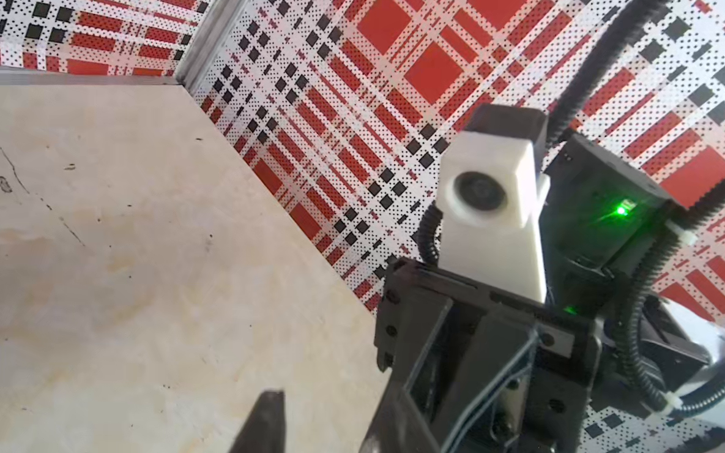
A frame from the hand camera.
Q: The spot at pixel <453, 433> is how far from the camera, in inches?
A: around 6.2 in
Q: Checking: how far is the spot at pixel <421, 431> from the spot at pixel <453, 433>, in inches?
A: around 3.2 in
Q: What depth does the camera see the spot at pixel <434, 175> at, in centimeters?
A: around 70.0 cm
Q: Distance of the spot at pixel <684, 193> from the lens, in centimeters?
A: around 59.3 cm
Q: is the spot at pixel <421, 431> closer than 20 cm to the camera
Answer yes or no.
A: yes
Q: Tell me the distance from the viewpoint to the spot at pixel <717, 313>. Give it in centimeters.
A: around 62.3 cm
